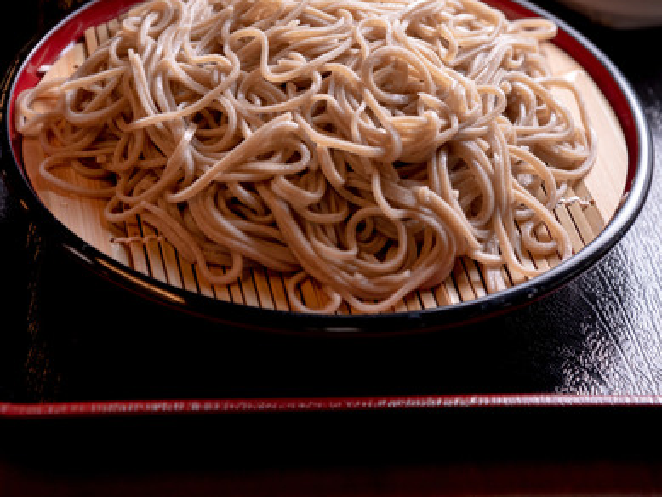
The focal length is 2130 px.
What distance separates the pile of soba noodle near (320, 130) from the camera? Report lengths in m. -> From where the picture was taken, the pile of soba noodle near (320, 130) is about 0.666 metres away.
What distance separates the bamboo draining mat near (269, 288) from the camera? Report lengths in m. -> From where the picture was taken, the bamboo draining mat near (269, 288) is about 0.643 metres away.
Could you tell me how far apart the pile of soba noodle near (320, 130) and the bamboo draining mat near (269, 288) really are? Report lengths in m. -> Measured point to point, the pile of soba noodle near (320, 130) and the bamboo draining mat near (269, 288) are 0.054 metres apart.
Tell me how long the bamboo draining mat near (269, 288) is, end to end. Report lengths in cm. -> End to end, the bamboo draining mat near (269, 288) spans about 16.8 centimetres.
